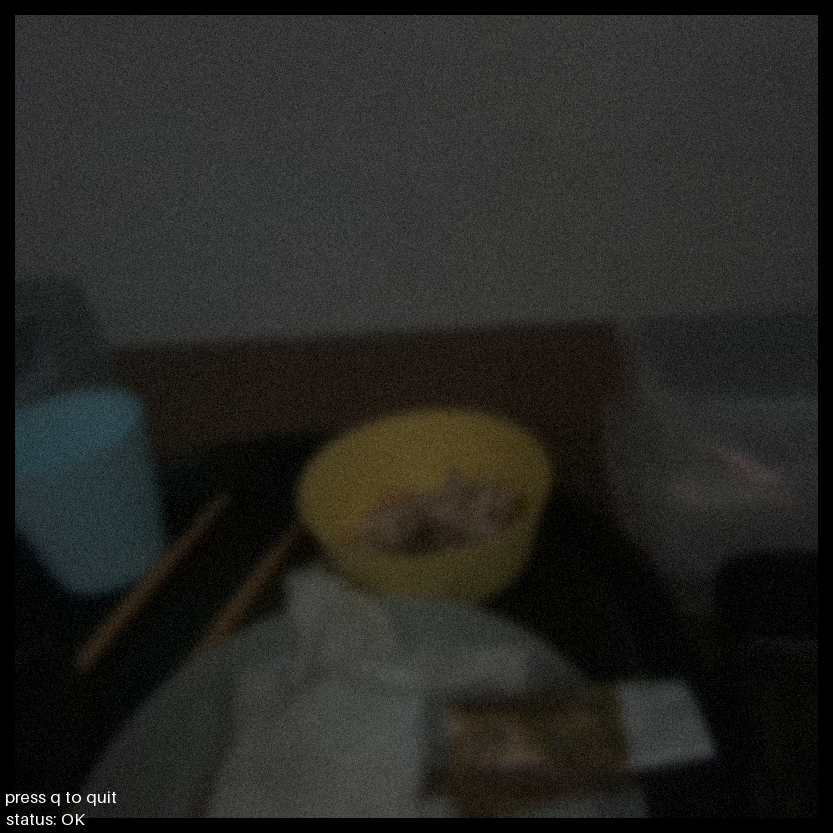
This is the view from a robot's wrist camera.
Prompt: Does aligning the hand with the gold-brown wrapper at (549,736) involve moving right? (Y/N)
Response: Y

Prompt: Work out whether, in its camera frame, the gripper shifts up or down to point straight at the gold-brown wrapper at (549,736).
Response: Down

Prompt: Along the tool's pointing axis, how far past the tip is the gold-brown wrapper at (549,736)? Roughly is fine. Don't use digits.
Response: Nine centimetres

